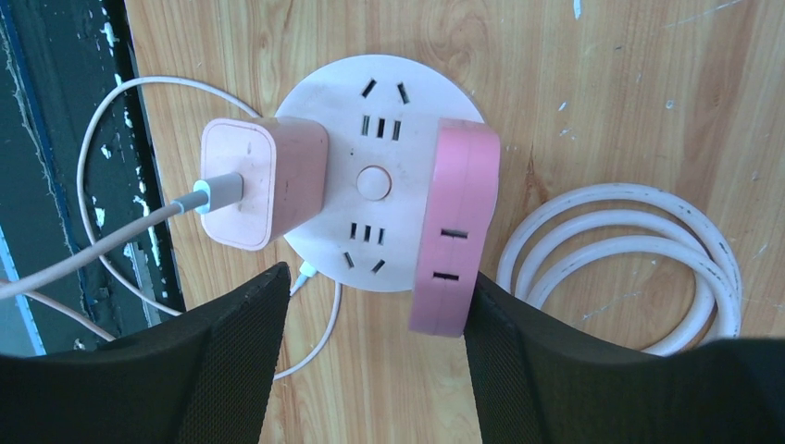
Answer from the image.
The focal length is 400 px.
The TCP must translate sideways to align with the round white socket near (377, 97), by 1 millimetre right.
The round white socket near (377, 97) lies at roughly 155 millimetres from the camera.
